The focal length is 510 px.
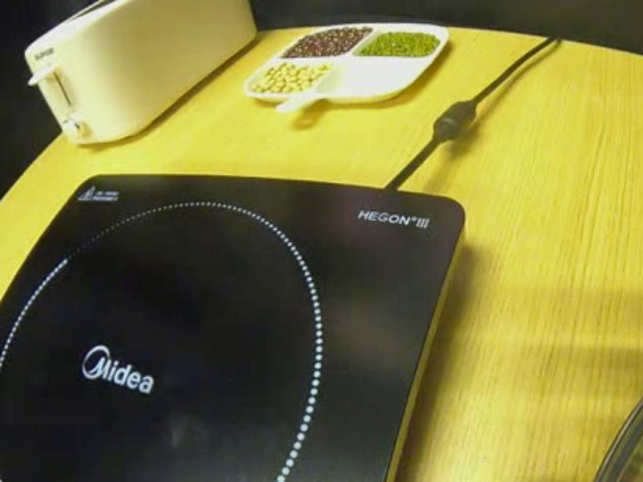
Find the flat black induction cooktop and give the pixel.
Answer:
(197, 395)

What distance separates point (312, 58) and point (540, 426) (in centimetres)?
41.4

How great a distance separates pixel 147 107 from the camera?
0.445 m

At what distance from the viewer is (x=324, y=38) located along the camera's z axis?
49.3cm

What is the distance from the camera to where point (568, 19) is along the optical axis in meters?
0.431

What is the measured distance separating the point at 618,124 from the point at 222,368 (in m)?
0.334

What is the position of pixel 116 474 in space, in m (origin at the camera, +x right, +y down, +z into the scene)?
(-0.096, 0.096, 0.179)

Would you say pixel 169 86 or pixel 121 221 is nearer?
pixel 121 221

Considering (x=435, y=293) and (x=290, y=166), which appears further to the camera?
(x=290, y=166)

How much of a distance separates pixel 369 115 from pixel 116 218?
20.7 cm

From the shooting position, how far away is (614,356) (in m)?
0.204

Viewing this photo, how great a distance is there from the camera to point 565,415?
190 mm

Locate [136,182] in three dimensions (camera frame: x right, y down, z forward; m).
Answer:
(-0.121, -0.048, 0.306)

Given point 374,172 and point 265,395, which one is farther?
point 374,172

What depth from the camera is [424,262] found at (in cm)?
21.1

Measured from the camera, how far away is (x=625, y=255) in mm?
243

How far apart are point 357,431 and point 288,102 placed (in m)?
0.312

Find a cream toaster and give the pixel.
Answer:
[143, 43]

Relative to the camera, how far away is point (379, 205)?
239 mm

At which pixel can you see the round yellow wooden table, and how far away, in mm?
(620, 191), 279 mm
